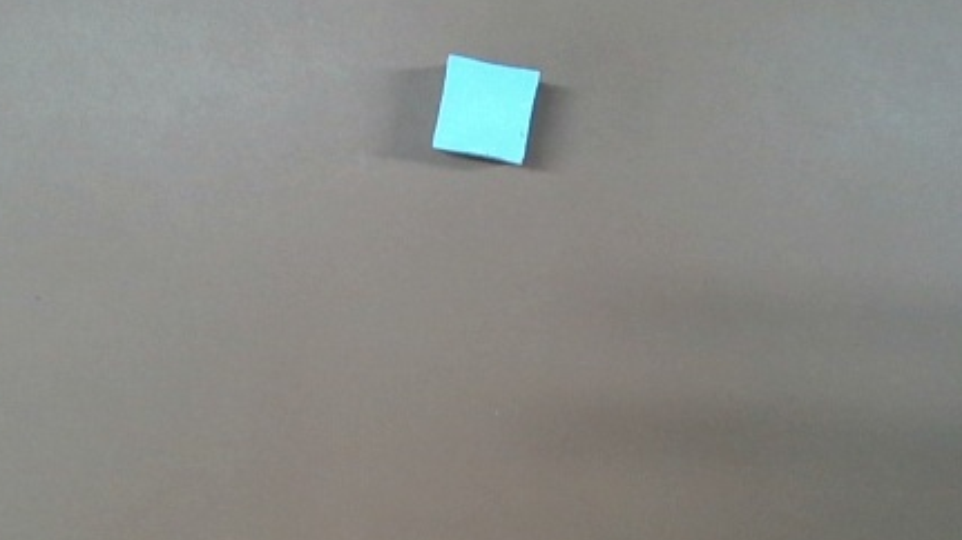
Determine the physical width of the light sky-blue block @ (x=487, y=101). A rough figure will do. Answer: 6 cm
